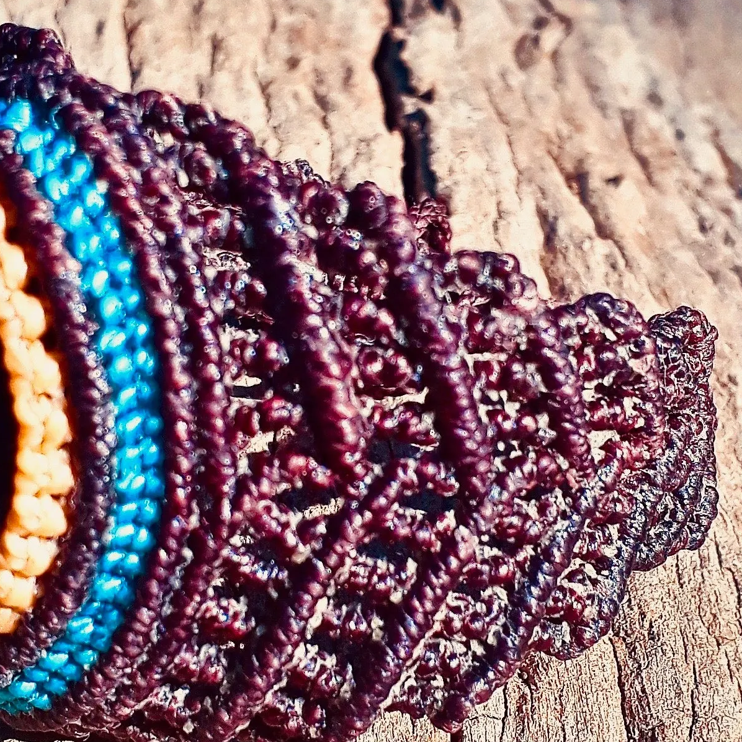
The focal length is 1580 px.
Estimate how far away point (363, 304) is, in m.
0.117
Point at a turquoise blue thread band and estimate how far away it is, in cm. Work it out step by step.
Position in the image: (125, 393)
Opposite edges: (44, 110), (108, 646)
Apparent span = √((108 - 44)² + (646 - 110)²) = 540 px
Physical span ≈ 3.8 cm
Distance from the camera = focal length · physical span / apparent span = 1580 · 3.8 / 540 = 11.1 cm
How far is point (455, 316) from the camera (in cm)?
11.9
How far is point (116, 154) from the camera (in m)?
0.113
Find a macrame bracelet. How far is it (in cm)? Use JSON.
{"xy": [238, 429], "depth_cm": 11.3}
